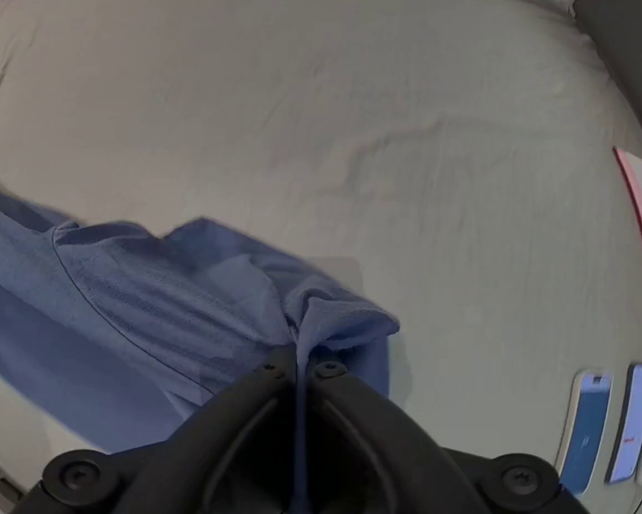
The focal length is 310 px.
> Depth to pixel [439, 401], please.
0.246m
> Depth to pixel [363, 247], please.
0.281m
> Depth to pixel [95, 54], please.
0.324m
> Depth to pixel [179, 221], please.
0.266m
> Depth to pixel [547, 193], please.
0.332m
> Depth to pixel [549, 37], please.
0.510m
